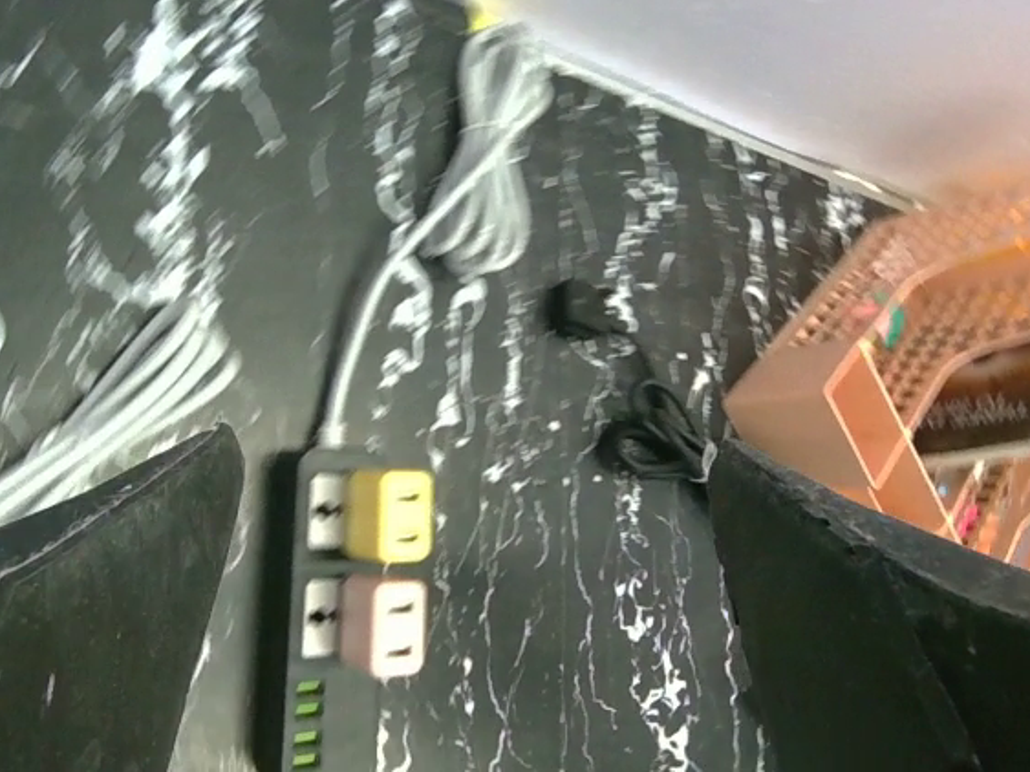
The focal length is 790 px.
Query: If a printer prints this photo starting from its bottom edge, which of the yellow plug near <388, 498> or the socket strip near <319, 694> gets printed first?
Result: The socket strip.
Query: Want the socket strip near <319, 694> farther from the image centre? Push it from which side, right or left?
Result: Right.
